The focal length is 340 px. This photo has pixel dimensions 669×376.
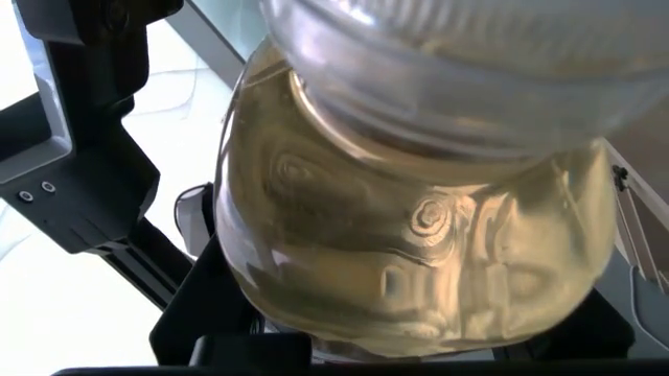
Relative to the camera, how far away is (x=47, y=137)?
20.3 cm

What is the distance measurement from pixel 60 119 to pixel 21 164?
0.048m

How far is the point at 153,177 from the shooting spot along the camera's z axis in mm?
248

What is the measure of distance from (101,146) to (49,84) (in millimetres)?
48

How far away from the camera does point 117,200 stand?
9.11 inches

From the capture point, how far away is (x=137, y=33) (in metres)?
0.193

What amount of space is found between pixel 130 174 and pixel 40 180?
0.049m

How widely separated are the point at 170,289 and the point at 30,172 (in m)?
0.128

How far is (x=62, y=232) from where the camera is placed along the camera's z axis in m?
0.237

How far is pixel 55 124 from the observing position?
19.1 centimetres

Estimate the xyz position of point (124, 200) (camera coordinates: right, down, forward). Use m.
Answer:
(-0.142, 0.009, 0.233)

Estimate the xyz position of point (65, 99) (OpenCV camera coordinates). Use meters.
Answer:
(-0.142, -0.046, 0.181)

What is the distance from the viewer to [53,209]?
0.226 metres

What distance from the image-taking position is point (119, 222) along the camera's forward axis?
24.0cm

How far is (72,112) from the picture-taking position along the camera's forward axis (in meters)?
0.188

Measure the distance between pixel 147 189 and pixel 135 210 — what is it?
0.017 metres

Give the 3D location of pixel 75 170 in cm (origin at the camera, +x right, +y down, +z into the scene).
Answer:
(-15.9, -1.0, 21.1)
